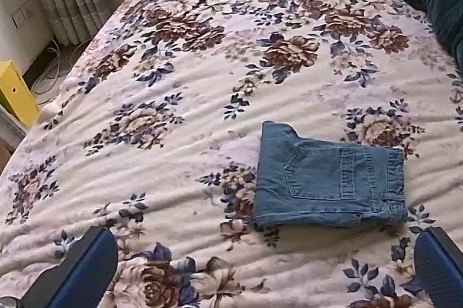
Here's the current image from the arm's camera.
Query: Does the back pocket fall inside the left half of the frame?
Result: no
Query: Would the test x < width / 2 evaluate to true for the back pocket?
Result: no
